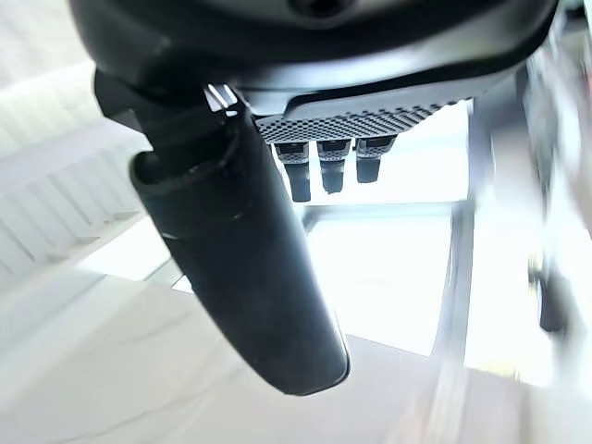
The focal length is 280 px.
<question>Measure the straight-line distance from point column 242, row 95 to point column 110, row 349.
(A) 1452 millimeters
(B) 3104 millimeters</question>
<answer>A</answer>
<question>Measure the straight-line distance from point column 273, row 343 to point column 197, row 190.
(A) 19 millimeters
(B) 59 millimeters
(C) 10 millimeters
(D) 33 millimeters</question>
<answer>B</answer>
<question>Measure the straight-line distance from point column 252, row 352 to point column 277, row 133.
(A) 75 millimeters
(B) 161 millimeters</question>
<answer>A</answer>
